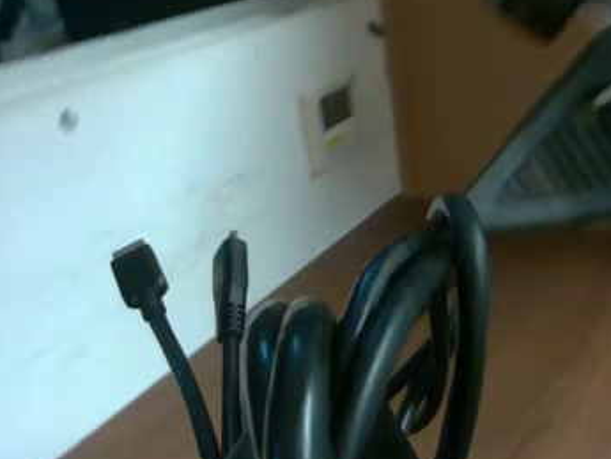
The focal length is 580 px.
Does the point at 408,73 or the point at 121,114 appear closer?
the point at 121,114

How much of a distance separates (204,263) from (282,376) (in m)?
0.691

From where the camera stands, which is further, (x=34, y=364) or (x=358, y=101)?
(x=358, y=101)

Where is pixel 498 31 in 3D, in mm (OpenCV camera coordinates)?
(289, -297, 835)

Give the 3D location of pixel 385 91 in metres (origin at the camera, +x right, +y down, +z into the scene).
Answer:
(0.138, -0.239, 0.982)

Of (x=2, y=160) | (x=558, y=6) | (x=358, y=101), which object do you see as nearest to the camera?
(x=558, y=6)

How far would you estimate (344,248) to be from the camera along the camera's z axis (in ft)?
3.058

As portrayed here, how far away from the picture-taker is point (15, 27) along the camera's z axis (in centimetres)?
57.8

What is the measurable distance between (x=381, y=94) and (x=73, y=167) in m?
0.553

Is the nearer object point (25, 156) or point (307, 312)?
point (307, 312)

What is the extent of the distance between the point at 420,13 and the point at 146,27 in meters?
0.450

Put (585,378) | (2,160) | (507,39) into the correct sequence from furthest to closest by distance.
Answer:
(507,39) → (585,378) → (2,160)

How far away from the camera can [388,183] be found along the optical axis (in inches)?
40.81

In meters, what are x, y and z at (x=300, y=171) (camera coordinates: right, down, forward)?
(-0.007, -0.087, 0.853)

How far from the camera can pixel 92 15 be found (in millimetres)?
636

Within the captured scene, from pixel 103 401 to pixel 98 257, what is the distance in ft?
0.548

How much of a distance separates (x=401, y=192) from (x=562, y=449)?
61.7 centimetres

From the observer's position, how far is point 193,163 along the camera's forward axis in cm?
70.7

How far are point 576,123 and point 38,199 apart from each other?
0.518 metres

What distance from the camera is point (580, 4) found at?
0.224m

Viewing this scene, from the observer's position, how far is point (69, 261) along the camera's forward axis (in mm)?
608

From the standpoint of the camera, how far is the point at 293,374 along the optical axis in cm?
6.7

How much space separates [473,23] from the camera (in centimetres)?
85.4
